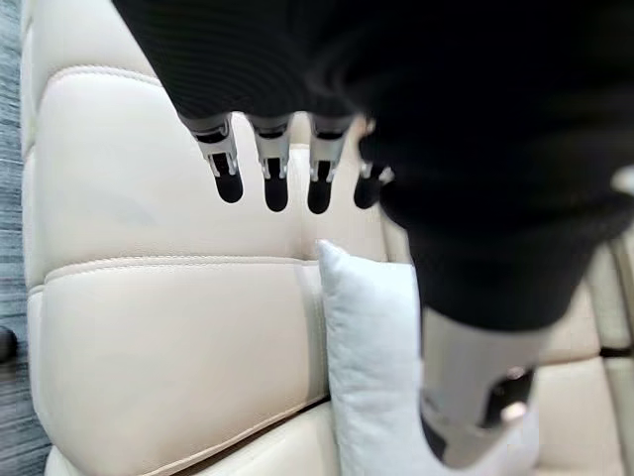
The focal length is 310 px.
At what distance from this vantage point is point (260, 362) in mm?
390

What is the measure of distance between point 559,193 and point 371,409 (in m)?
0.423

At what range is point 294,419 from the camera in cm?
41.0

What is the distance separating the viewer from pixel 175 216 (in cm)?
33.6

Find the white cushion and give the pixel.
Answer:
(377,377)

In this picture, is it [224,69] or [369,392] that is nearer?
[224,69]

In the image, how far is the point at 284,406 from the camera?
16.16 inches

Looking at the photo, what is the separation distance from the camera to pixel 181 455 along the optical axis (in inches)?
12.35

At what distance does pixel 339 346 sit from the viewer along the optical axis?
44.1 cm

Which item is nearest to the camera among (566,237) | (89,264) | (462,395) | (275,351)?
(566,237)

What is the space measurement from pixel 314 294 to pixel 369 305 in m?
0.087

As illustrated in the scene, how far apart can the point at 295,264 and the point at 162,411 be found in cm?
23.7

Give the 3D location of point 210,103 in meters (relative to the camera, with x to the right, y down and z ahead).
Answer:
(-0.031, -0.042, 0.085)

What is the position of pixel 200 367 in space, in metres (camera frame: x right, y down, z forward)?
(-0.132, 0.119, 0.333)

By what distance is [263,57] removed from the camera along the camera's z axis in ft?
0.213

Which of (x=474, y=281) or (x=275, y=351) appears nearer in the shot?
(x=474, y=281)

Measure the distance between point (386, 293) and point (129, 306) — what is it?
311 millimetres

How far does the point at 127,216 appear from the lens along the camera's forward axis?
30.9 centimetres
